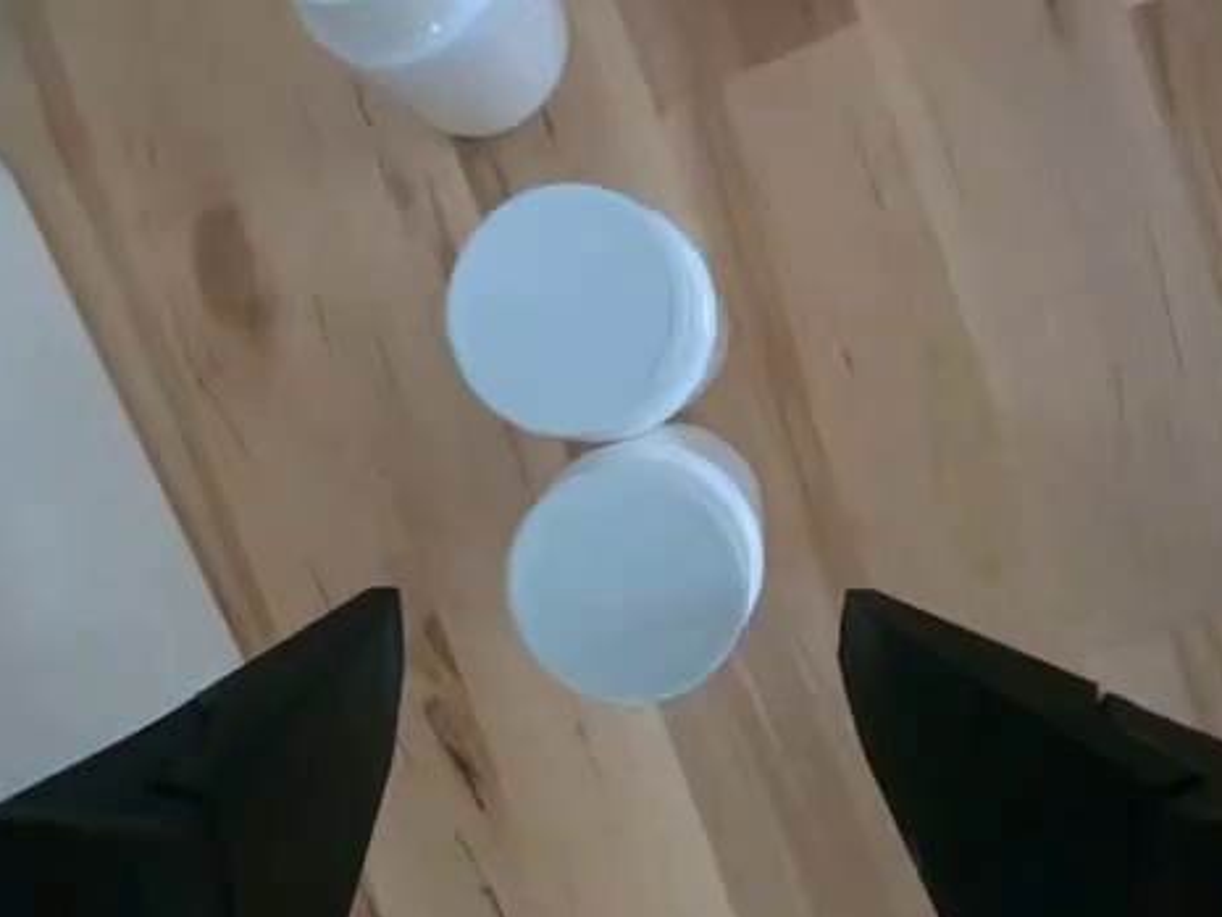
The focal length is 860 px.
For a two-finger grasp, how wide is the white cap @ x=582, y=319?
Probably around 3.9 centimeters.
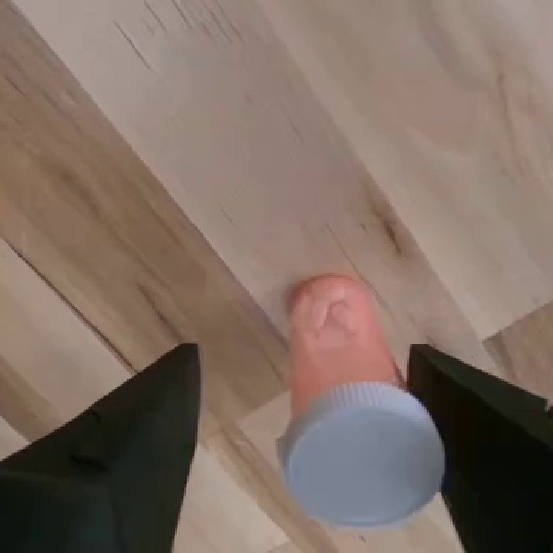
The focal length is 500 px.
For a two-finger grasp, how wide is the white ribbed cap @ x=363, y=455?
Probably around 2.5 centimeters.
